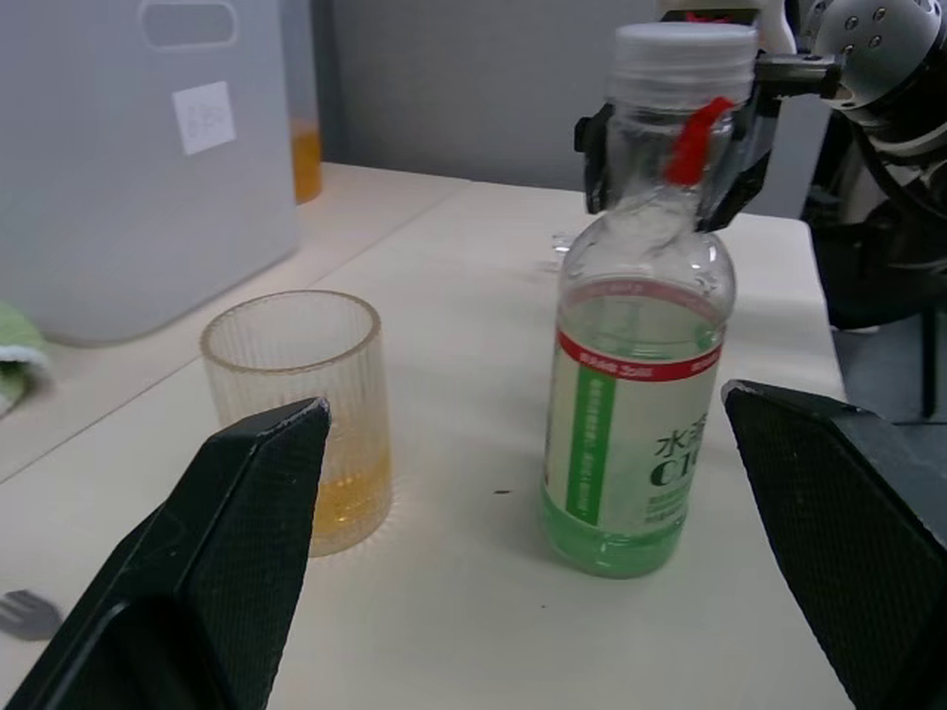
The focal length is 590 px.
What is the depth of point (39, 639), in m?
0.21
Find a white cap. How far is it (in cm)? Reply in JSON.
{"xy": [672, 65], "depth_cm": 15.9}
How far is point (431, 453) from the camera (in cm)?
30.7
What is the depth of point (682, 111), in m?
0.17
